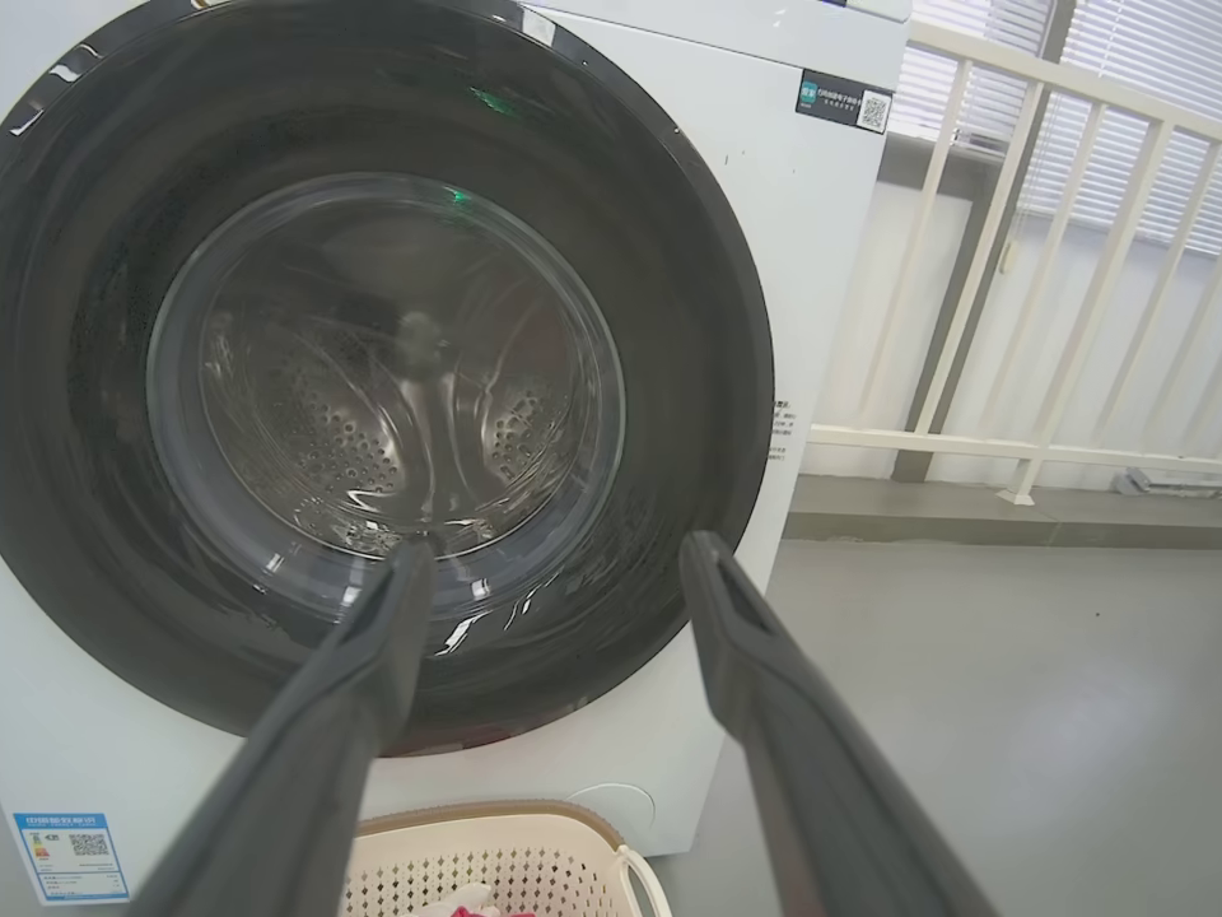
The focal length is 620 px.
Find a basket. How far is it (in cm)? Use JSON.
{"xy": [535, 848], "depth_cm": 53.8}
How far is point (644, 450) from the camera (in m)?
0.42
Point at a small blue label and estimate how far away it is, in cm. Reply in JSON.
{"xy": [65, 838], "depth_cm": 47.6}
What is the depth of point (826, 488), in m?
1.68
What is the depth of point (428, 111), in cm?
31.3
